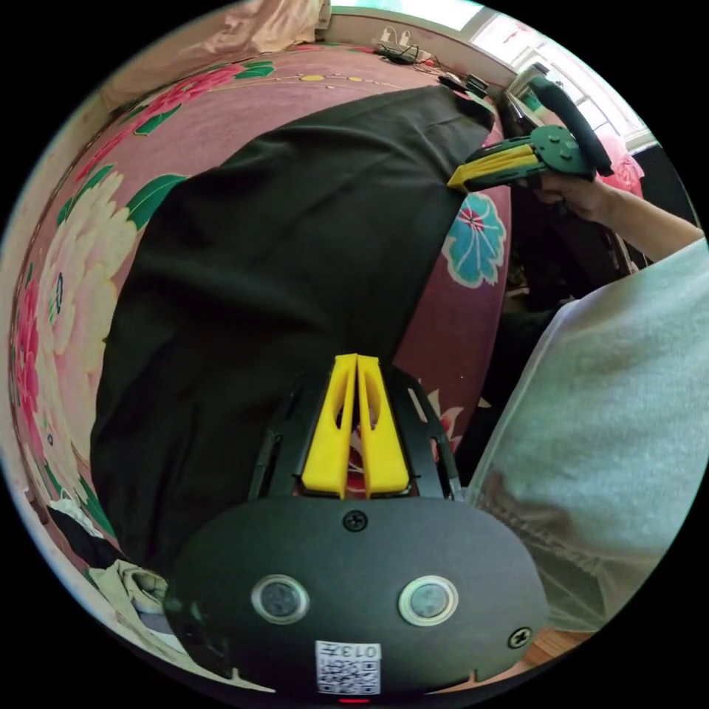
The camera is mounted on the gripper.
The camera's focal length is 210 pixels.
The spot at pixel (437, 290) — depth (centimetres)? Approximately 22.7 centimetres
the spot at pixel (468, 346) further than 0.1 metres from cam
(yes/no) Yes
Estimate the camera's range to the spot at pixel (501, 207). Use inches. Approximately 10.3 inches
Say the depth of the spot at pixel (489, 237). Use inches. Approximately 9.8 inches
